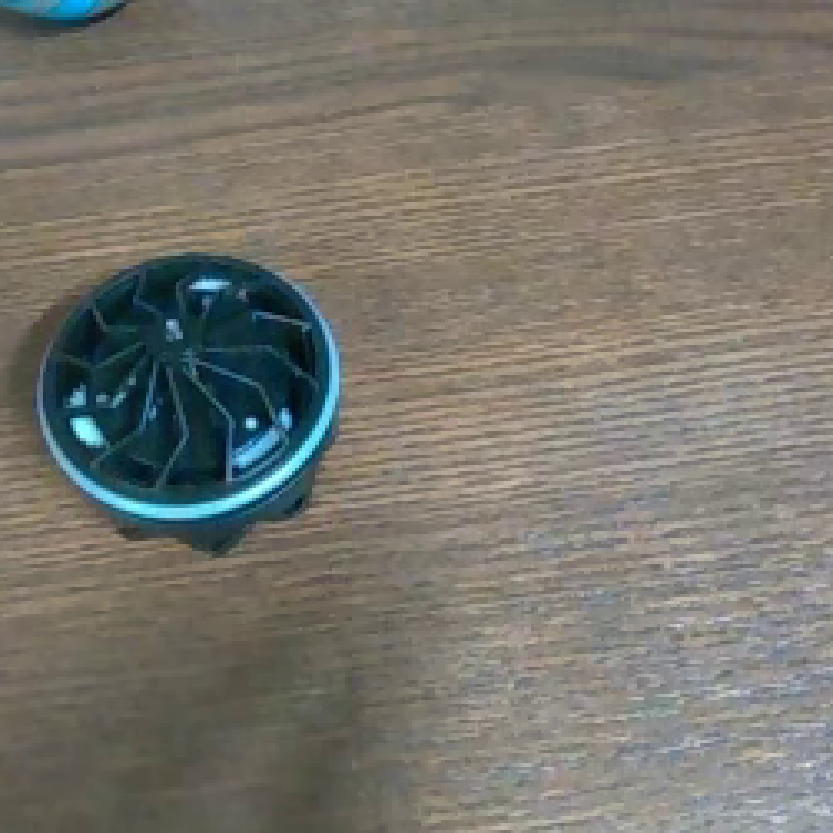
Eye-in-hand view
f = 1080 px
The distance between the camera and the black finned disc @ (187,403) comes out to 7.2 inches.
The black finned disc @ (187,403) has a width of 2.0 inches.
